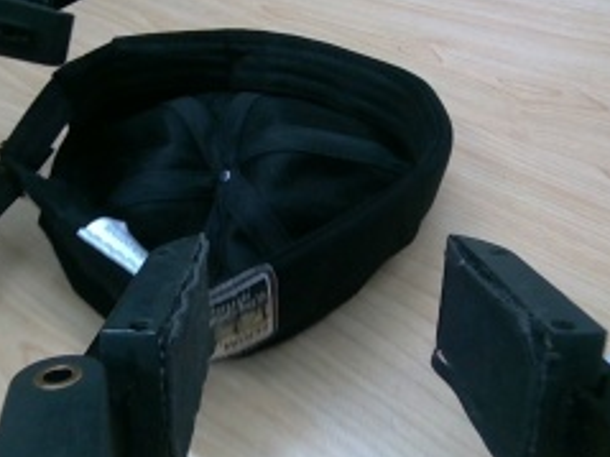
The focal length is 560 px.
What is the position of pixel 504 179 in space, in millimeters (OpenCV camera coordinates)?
(95, -23, 272)

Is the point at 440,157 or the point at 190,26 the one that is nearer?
the point at 440,157

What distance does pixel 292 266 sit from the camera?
18.1 centimetres

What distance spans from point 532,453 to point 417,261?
169mm

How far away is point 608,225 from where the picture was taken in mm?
247

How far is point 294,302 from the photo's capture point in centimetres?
19.1

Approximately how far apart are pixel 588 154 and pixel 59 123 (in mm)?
254

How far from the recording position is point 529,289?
8.2cm

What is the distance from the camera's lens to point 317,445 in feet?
0.627

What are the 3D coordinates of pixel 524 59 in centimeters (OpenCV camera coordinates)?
(13.2, -10.1, 34.2)

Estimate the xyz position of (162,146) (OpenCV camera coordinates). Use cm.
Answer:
(-6.8, -3.9, 26.1)

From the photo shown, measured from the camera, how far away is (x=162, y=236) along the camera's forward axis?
0.239m

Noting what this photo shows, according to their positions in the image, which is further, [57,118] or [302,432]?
[57,118]

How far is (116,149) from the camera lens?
10.47 inches

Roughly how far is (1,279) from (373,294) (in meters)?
0.176

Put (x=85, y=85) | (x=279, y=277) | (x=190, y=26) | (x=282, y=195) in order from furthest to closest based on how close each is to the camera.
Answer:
(x=190, y=26) → (x=85, y=85) → (x=282, y=195) → (x=279, y=277)

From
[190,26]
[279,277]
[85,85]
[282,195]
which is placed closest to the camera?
[279,277]

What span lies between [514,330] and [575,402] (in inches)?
0.45

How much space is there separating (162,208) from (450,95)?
0.591 feet

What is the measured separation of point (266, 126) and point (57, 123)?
9.7cm

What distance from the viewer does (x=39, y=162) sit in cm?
24.5

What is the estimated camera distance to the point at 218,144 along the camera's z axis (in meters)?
0.261

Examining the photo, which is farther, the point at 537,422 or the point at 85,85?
the point at 85,85
